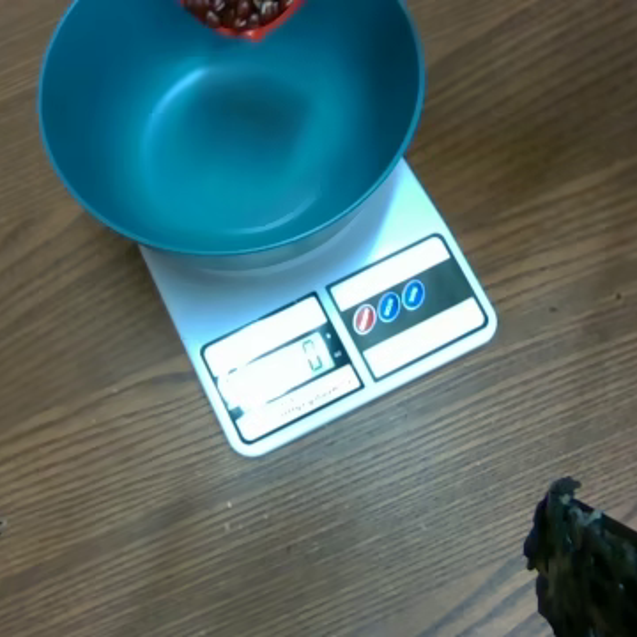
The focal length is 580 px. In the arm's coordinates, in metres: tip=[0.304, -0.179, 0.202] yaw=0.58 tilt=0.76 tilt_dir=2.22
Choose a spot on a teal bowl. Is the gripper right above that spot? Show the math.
Teal bowl: at (229, 140)
Spot straight below the gripper: (292, 508)
Error right in the image: about -0.031 m
Error up in the image: about 0.188 m
Image right, in the arm's axes = (cos(yaw), sin(yaw)) = (cos(0.58), sin(0.58)) = (0.836, 0.548)
Image up, in the arm's axes = (-sin(yaw), cos(yaw)) = (-0.548, 0.836)
Move = error right * image right + error up * image up = -0.031 * (0.836, 0.548) + 0.188 * (-0.548, 0.836) = (-0.129, 0.140) m
Goal = tip + move = (0.304, -0.179) + (-0.129, 0.140) = (0.175, -0.039) m
Distance to move = sqrt((-0.129)^2 + 0.140^2) = 0.190 m
Lined up (within 0.02 m)? 0.190 >= 0.02, so no
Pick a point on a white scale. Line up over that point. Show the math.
White scale: at (319, 354)
Spot straight below the gripper: (292, 508)
Error right in the image: about 0.015 m
Error up in the image: about 0.075 m
Image right, in the arm's axes = (cos(yaw), sin(yaw)) = (cos(0.58), sin(0.58)) = (0.836, 0.548)
Image up, in the arm's axes = (-sin(yaw), cos(yaw)) = (-0.548, 0.836)
Move = error right * image right + error up * image up = 0.015 * (0.836, 0.548) + 0.075 * (-0.548, 0.836) = (-0.029, 0.071) m
Goal = tip + move = (0.304, -0.179) + (-0.029, 0.071) = (0.275, -0.108) m
Distance to move = sqrt((-0.029)^2 + 0.071^2) = 0.077 m
Lined up before the move (within 0.02 m)? 0.077 >= 0.02, so no
